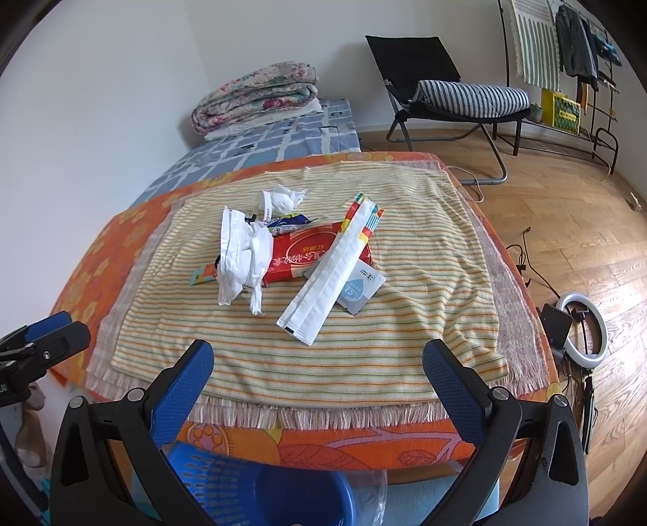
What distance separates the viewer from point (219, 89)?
1.019 meters

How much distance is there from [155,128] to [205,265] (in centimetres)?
118.7

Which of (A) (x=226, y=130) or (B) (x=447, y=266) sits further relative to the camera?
(A) (x=226, y=130)

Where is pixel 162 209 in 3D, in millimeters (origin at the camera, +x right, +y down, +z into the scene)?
(-457, -175, 612)

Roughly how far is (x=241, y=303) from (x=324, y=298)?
111 millimetres

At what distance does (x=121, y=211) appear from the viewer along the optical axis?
0.816 meters

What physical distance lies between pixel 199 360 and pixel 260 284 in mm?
199

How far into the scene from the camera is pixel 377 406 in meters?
0.199

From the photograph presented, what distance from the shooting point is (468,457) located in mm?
147

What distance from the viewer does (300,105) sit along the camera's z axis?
1.132 metres

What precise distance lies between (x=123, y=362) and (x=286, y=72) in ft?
4.313

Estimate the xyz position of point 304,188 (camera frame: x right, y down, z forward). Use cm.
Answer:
(-2.7, -15.6, 46.7)

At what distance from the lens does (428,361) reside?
98 millimetres

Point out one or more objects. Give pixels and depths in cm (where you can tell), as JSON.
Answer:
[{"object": "red tissue pack", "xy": [307, 255], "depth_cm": 31.1}, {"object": "folding chair", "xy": [419, 64]}, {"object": "crumpled white plastic bag", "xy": [243, 255], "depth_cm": 23.3}, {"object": "grey wipe packet", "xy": [362, 291], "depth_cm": 27.3}, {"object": "long white sachet", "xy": [332, 267], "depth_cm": 27.6}]

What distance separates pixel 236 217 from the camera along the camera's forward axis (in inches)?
8.75

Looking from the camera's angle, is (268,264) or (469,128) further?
(469,128)

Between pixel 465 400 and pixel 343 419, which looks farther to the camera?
pixel 343 419

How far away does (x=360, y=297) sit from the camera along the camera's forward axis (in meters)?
0.270
